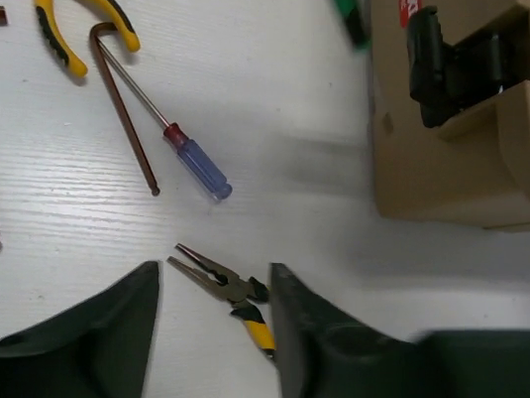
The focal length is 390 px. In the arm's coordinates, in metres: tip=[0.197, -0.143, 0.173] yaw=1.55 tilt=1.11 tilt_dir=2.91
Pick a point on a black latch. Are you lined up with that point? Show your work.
Black latch: at (453, 60)
Going straight down, the gripper lands at: (139, 285)
Offset right in the image ≈ 0.184 m
Offset up in the image ≈ 0.152 m
Image right, in the arm's axes = (cos(yaw), sin(yaw)) = (cos(1.55), sin(1.55)) = (0.021, 1.000)
Image up, in the arm's axes = (-sin(yaw), cos(yaw)) = (-1.000, 0.021)
Move = offset right * image right + offset up * image up = 0.184 * (0.021, 1.000) + 0.152 * (-1.000, 0.021) = (-0.148, 0.187) m
Target = tip + move = (0.197, -0.143) + (-0.148, 0.187) = (0.049, 0.044) m
Length of the move = sqrt((-0.148)^2 + 0.187^2) = 0.238 m
Lined up (within 0.02 m)? 0.238 >= 0.02, so no
